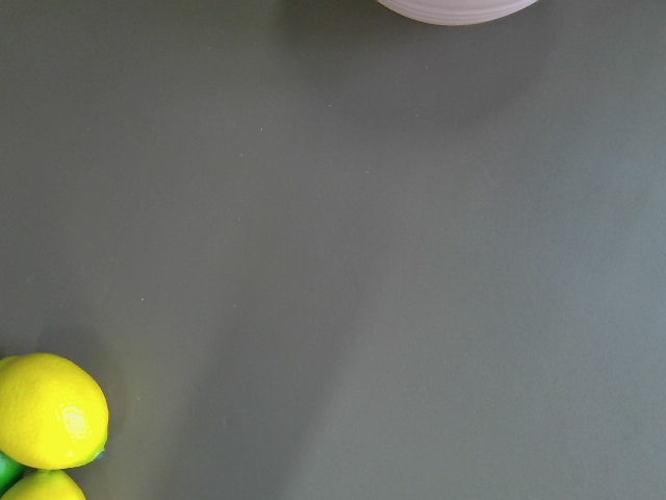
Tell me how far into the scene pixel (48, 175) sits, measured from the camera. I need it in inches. 15.1
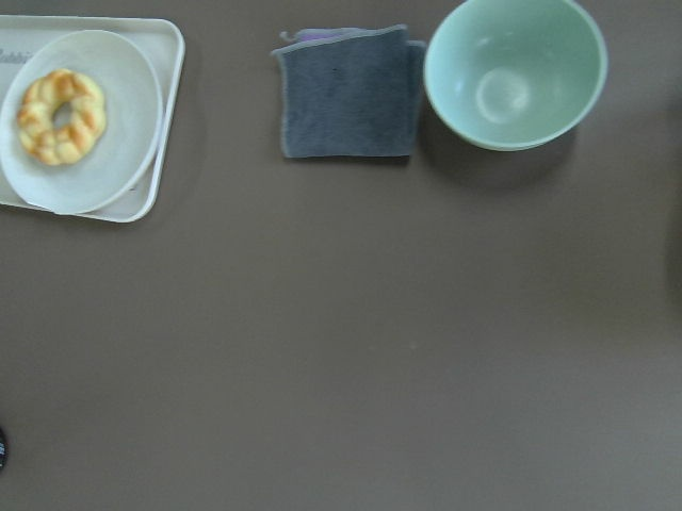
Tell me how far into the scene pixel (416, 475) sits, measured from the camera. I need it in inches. 16.4
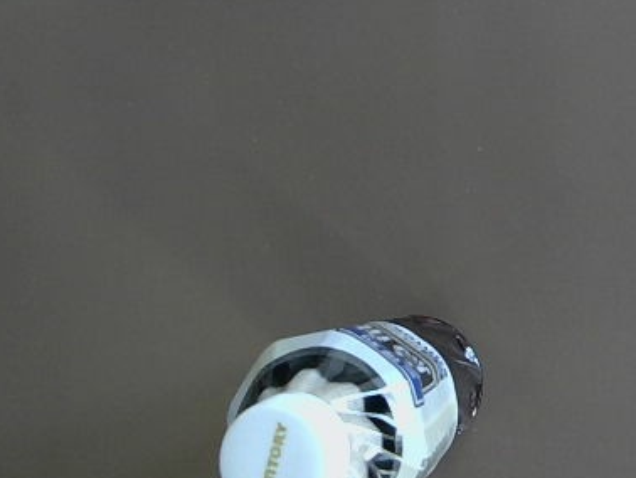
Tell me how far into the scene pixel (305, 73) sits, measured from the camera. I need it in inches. 16.9
